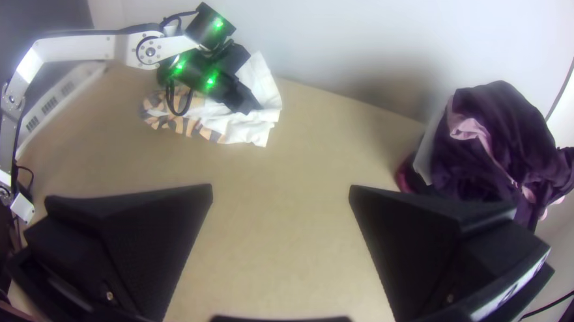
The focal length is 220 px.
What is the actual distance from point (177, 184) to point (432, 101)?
668 millimetres

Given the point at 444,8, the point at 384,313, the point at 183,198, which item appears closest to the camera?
the point at 183,198

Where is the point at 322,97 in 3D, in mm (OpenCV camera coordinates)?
(86, -150, 512)

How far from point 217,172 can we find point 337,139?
0.760 ft

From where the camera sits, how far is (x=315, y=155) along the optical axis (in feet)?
1.32

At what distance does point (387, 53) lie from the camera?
0.50 m

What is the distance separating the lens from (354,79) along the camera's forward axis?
1.957 feet

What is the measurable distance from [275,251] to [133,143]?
1.183ft

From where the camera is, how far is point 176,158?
380 millimetres

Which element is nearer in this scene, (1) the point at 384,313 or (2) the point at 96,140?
(1) the point at 384,313

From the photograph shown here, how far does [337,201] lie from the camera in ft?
1.13

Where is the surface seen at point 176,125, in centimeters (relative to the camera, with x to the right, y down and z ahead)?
(-22.3, -6.7, 40.8)

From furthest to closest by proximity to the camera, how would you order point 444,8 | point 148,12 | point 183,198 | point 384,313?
point 148,12 → point 444,8 → point 384,313 → point 183,198

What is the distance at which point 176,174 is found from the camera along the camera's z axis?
1.177ft

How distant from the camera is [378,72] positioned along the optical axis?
549 mm

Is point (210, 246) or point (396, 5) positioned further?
point (396, 5)

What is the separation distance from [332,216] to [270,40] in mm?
539

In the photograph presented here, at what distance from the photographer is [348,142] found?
42.6 cm

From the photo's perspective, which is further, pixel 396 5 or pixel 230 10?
pixel 230 10

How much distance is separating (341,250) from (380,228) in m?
0.24

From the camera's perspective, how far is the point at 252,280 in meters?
0.27

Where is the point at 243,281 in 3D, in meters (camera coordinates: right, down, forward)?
(-0.055, 0.163, 0.263)

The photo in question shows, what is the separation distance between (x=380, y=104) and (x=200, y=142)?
515 mm
